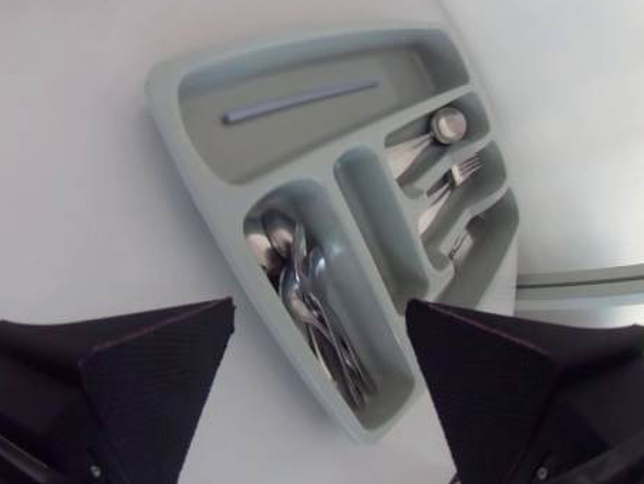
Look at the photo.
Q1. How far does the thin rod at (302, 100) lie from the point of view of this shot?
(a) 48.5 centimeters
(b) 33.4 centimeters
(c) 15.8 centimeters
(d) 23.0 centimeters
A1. d

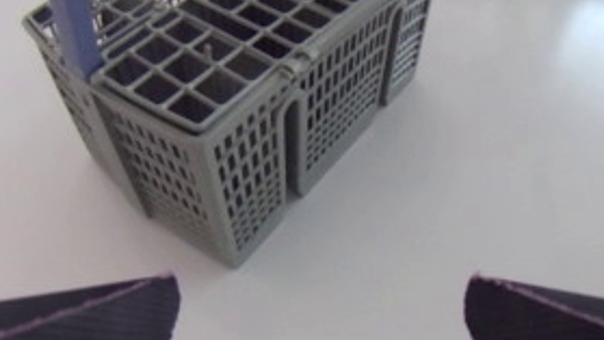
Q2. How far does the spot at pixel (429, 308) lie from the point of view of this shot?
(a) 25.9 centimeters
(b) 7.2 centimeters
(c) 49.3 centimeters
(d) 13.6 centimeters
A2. a

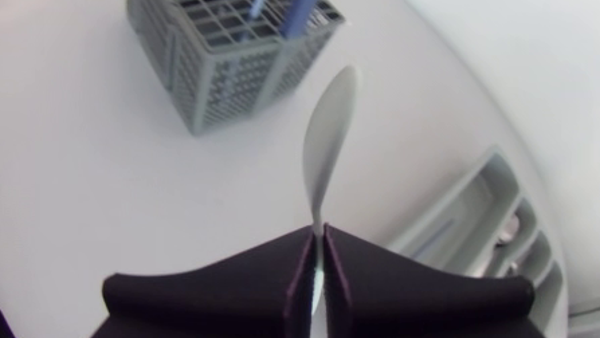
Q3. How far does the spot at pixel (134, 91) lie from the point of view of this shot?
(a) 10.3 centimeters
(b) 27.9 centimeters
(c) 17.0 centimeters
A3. b

